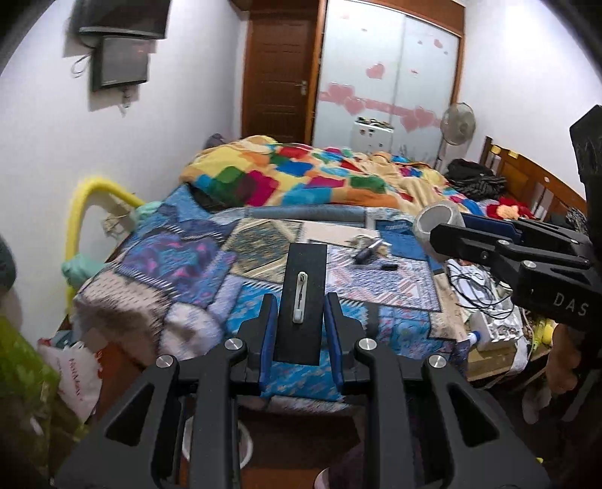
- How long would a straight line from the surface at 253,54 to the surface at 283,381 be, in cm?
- 314.5 cm
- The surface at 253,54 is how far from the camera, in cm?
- 209.4 cm
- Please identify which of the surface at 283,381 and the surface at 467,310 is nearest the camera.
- the surface at 283,381
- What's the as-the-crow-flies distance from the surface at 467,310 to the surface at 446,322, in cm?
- 21.5 cm
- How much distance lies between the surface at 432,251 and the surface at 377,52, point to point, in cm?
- 242.4 cm
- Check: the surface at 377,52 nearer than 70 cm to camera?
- nope
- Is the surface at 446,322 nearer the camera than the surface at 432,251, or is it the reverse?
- the surface at 432,251
